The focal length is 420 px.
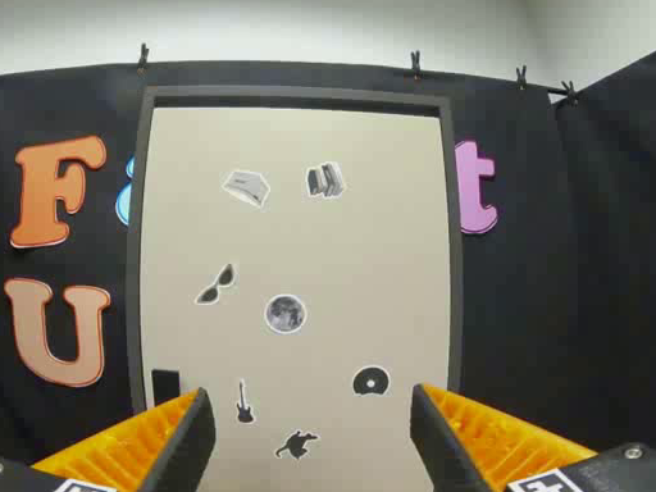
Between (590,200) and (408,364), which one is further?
(590,200)

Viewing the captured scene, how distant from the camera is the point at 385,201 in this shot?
0.45 metres

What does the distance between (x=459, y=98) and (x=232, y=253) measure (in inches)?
39.92

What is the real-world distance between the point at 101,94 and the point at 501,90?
1179mm

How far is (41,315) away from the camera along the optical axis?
77.2 centimetres

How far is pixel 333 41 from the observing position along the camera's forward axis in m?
1.39

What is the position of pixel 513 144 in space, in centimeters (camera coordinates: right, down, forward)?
(56.2, -34.2, 114.6)

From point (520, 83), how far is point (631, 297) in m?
0.85

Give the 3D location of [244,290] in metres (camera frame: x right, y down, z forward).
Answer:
(-0.084, 0.052, 0.418)

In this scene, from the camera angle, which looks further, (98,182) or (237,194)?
(98,182)

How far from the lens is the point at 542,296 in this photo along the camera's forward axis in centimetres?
108.5

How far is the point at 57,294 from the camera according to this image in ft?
2.59

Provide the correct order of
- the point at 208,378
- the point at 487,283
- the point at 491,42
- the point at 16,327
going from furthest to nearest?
the point at 491,42 > the point at 487,283 > the point at 16,327 > the point at 208,378

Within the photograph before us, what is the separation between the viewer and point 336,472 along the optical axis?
40.8 cm

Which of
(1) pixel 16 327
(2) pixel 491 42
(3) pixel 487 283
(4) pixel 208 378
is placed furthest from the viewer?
(2) pixel 491 42

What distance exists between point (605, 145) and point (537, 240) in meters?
0.40

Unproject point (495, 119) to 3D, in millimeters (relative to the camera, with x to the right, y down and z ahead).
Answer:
(513, -430, 1152)

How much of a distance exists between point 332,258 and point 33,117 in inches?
36.99

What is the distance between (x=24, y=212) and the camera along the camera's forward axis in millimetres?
798

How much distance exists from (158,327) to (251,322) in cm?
9.8

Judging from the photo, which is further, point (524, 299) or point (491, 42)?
point (491, 42)

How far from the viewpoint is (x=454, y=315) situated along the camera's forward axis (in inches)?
17.54

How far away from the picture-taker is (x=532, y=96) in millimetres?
1194
